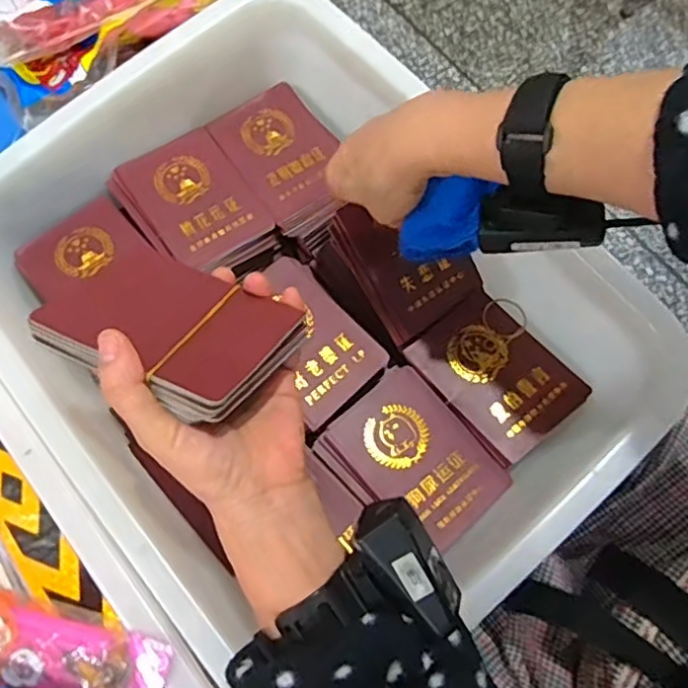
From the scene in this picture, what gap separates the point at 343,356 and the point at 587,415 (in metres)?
0.186

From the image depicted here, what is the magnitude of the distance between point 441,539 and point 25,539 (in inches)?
12.02

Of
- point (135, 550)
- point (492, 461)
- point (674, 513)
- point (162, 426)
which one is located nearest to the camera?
point (162, 426)

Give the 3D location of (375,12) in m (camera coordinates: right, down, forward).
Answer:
(0.064, -0.671, 1.271)

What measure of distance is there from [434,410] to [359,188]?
0.184 meters

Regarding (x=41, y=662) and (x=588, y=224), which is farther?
(x=41, y=662)

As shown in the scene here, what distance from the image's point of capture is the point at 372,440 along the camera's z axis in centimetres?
47.5

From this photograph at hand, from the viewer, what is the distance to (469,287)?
0.518m

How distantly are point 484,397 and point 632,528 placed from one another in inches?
7.41

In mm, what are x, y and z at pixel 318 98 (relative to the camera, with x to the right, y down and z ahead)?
(-23, -216, 551)

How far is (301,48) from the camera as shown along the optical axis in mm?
515

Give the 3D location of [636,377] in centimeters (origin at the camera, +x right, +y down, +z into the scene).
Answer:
(19.7, 2.2, 43.2)

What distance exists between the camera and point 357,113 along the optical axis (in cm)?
52.8

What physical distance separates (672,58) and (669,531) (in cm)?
106.4

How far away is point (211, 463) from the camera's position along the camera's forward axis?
0.305 metres

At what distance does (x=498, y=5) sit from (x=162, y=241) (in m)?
1.061

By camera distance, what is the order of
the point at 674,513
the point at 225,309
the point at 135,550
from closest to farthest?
the point at 225,309
the point at 135,550
the point at 674,513

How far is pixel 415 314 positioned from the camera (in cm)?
50.6

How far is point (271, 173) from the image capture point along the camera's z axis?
0.535m

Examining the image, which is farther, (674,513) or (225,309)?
(674,513)

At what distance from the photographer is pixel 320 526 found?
33.2 centimetres

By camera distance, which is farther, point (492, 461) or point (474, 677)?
point (492, 461)

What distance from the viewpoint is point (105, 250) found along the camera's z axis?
1.658 feet
